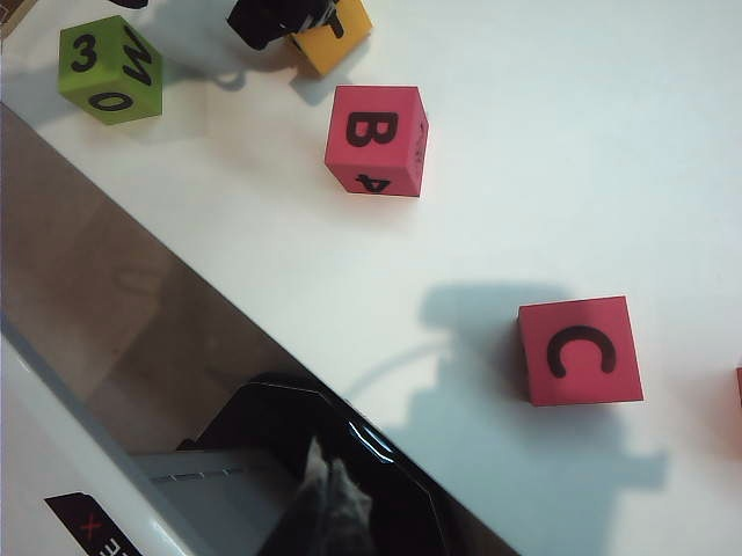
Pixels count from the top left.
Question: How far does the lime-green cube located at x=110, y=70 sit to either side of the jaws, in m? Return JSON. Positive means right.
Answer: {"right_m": -0.181}

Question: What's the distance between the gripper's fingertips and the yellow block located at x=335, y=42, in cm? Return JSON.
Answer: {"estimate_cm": 33.2}

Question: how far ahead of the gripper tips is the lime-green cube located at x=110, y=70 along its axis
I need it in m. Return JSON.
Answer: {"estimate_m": 0.318}

